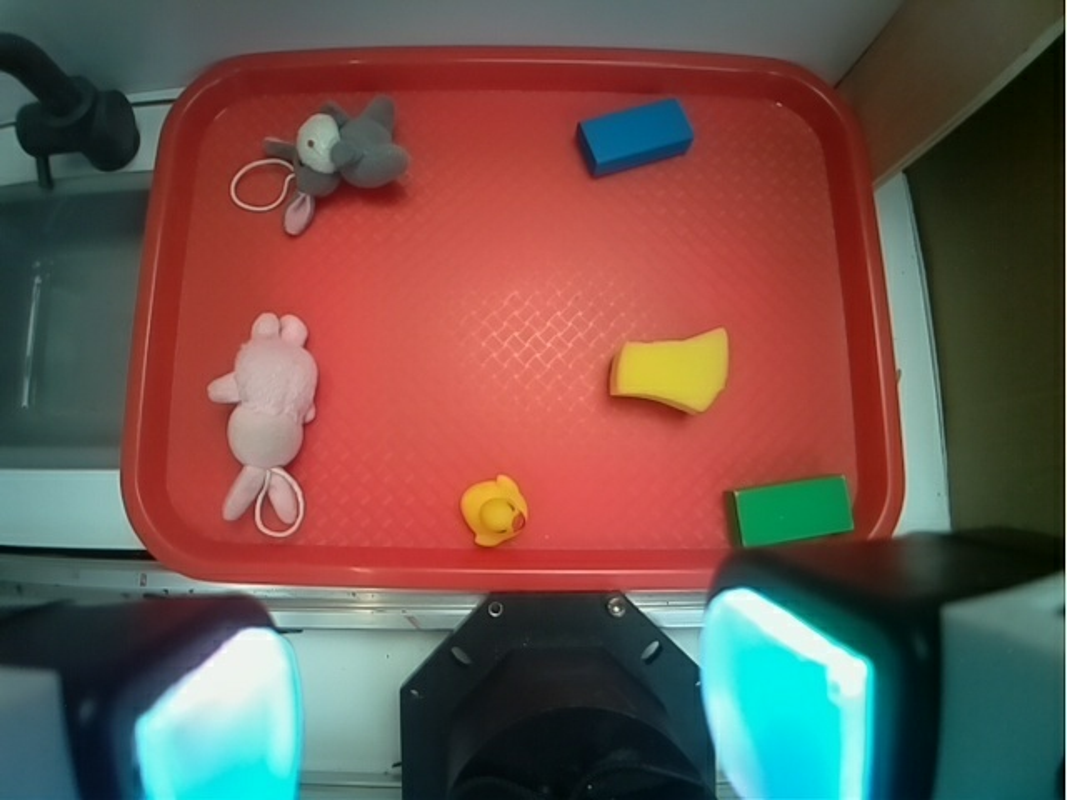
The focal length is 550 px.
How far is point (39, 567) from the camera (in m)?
0.279
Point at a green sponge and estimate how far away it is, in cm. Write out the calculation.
Location: (791, 510)
Edge pixels: (727, 520), (851, 503)
Apparent size = √((851 - 727)² + (520 - 503)²) = 125 px
True size ≈ 6.7 cm
Depth = focal length · true size / apparent size = 550 · 6.7 / 125 = 29.5 cm
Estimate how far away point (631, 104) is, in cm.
31.1
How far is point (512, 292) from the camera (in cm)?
29.8
